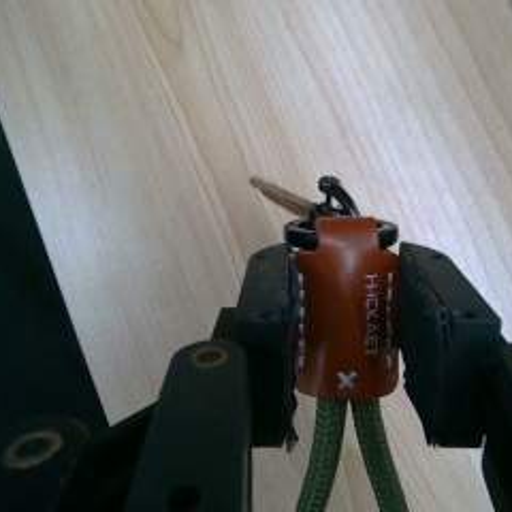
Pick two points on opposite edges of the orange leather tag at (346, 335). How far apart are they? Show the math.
Physical span ≈ 3.5 cm
Edges: (346, 218), (346, 400)
Apparent span = 400 - 218 = 182 px
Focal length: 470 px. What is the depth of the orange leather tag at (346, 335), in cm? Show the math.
Depth = focal length × physical span / apparent span = 470 × 3.5 / 182 = 9.0 cm
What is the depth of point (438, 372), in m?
0.074
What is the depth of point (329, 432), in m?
0.089
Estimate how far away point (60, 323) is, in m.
0.292
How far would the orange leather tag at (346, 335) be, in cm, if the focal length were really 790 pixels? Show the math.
Depth = focal length × physical span / apparent span = 790 × 3.5 / 182 = 15.2 cm
